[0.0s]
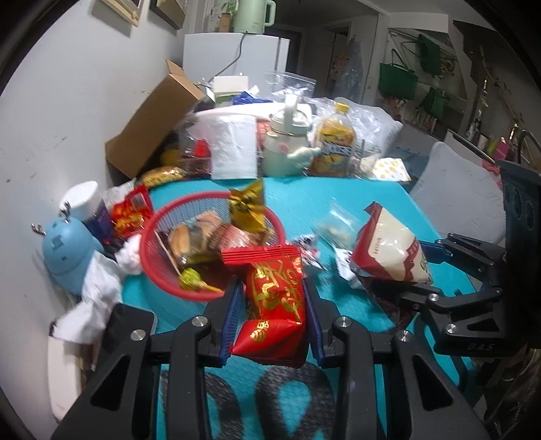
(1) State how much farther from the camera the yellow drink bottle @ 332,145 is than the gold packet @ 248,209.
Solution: Approx. 176 mm
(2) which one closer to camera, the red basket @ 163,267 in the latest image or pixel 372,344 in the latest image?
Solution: Pixel 372,344 in the latest image
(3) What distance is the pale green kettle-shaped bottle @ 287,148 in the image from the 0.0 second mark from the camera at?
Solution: Approx. 394 mm
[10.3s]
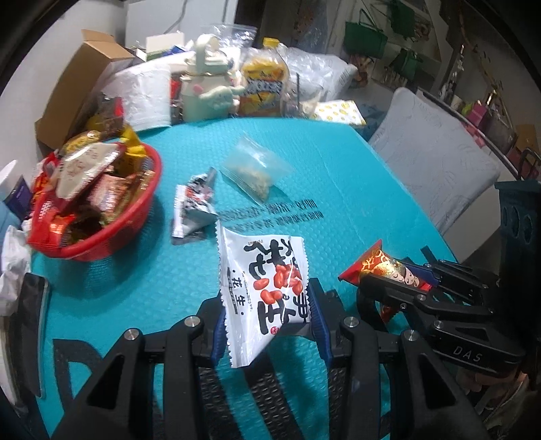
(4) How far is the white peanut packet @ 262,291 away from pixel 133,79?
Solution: Approx. 397 mm
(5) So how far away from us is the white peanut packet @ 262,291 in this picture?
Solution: Approx. 101 mm
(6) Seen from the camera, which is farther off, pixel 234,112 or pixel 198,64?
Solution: Pixel 234,112
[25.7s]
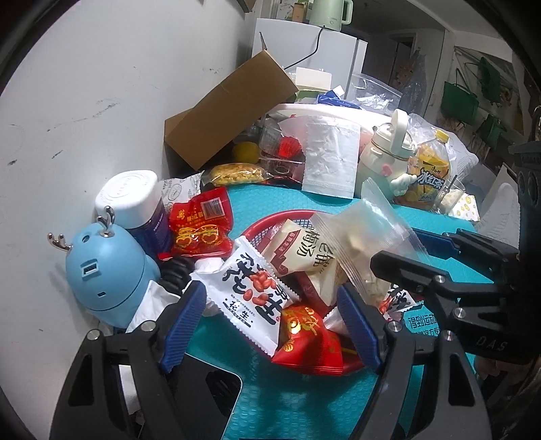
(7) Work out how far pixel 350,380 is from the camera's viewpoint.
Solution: Approx. 157 mm
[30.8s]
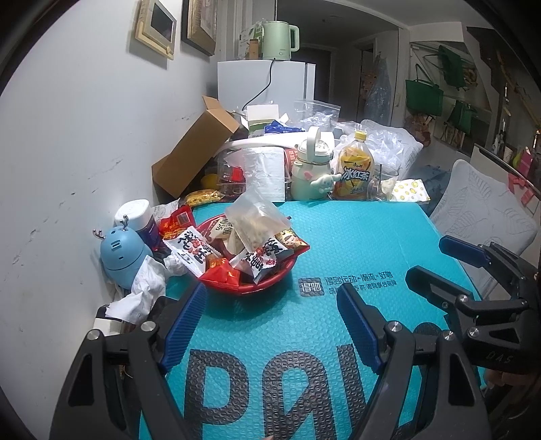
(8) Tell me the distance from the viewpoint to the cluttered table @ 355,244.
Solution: Approx. 400 mm
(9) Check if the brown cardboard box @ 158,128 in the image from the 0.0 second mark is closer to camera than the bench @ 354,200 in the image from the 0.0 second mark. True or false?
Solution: True
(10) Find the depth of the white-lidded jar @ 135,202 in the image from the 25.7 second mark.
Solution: Approx. 162 mm
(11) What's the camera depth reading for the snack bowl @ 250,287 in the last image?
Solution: Approx. 253 mm
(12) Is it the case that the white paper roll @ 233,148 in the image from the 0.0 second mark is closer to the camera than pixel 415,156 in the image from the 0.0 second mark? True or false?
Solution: True
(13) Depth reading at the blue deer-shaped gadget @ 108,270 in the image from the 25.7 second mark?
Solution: Approx. 116 mm
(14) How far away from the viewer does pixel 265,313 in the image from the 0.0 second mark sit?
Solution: Approx. 92 mm
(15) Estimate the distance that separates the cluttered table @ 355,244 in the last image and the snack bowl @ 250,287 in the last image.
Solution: Approx. 252 mm
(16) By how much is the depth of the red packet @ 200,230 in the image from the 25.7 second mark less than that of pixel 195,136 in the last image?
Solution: 192 mm
